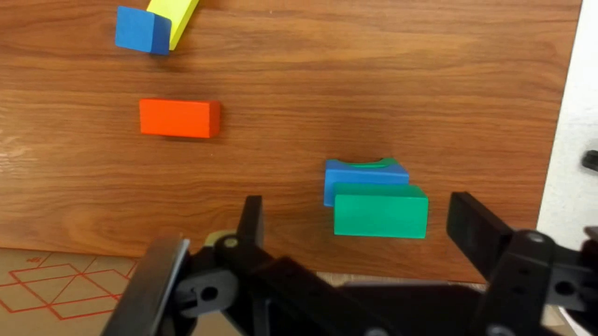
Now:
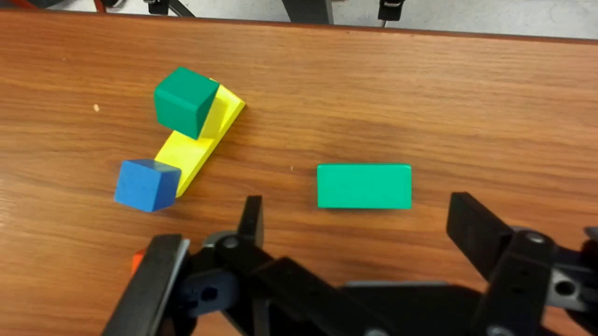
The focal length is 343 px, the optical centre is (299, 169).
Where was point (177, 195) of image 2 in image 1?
[171, 47]
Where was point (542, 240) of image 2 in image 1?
on the gripper
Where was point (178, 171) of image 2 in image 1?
[169, 21]
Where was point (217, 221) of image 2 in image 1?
[211, 70]
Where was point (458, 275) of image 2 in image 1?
[425, 95]
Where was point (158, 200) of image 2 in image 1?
[155, 42]
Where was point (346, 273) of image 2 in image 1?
[330, 106]
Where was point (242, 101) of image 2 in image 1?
out of view
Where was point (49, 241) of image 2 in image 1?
[59, 109]
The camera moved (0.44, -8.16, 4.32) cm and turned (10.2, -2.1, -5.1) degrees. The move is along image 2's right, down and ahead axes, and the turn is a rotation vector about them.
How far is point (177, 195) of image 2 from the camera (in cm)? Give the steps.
Match in image 1: (171, 47)
Lens distortion: small
Corrected for the turn = (171, 47) rotated by (-10.2, 2.1, 5.1) degrees = (199, 104)
Parallax in y = 104 − 195 = -91 px
Pixels from centre = 104 − 169 = -65 px
Depth = (focal length × move down − pixels from centre × move ahead) / parallax = (343 × (-8.16) − (-65) × 4.32) / (-91) = (-2798.88 − (-280.8)) / (-91) = -2518.08 / (-91) = 27.7 cm
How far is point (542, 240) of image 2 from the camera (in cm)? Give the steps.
Match in image 1: it moves with the camera, so can't triangulate
Estimated depth ≈ 11.4 cm
